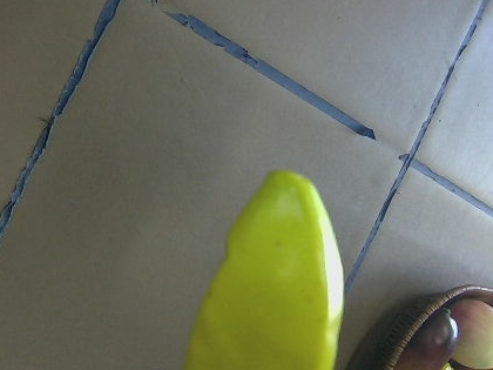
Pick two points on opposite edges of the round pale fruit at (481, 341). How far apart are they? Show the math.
True size ≈ 7.8 cm
Edge pixels: (480, 301), (483, 368)
Apparent size = √((483 − 480)² + (368 − 301)²) = 67 px
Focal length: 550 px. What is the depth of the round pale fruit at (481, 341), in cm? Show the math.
Distance = focal length × true size / apparent size = 550 × 7.8 / 67 = 64.0 cm
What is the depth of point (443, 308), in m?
0.68
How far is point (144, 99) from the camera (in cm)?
40.7
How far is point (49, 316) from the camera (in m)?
0.41
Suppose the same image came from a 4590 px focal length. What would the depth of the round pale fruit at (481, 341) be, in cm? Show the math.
Distance = focal length × true size / apparent size = 4590 × 7.8 / 67 = 534.4 cm
